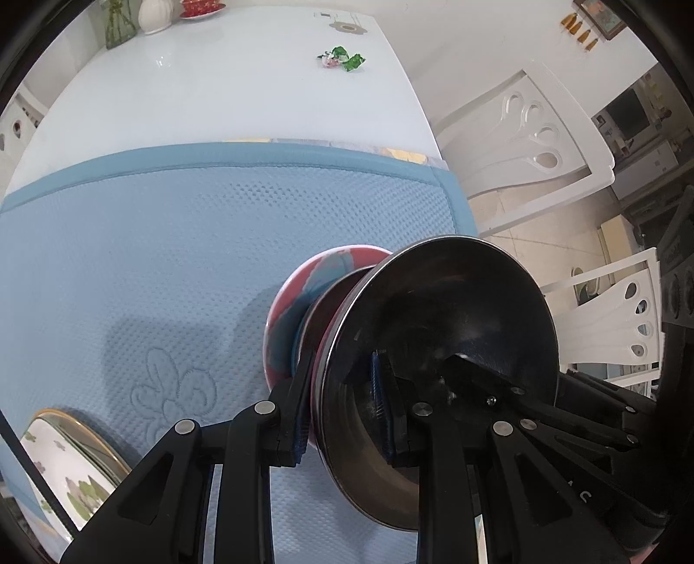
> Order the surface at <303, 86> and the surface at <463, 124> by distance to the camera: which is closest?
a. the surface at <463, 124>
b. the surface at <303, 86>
b
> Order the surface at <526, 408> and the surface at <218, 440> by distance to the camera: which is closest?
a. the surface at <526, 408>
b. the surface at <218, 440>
b
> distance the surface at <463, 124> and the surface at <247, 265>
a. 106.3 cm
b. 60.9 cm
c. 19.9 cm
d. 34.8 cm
b
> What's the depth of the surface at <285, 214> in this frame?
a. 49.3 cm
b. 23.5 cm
b
